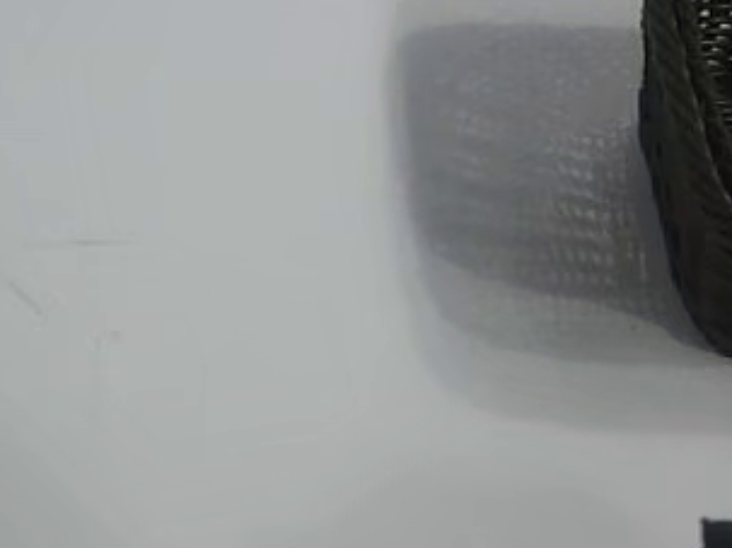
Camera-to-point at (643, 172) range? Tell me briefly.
Estimated at 19.1 inches.
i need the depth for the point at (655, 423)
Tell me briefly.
It's 15.8 inches away.
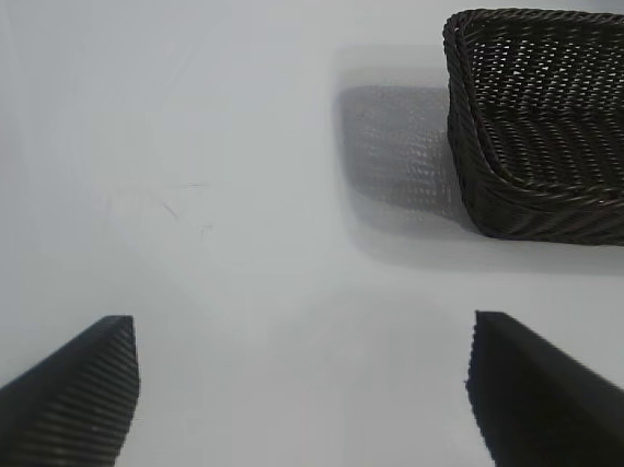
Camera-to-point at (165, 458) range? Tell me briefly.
Estimated at 12.3 inches.
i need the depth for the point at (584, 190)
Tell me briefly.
It's 14.1 inches away.
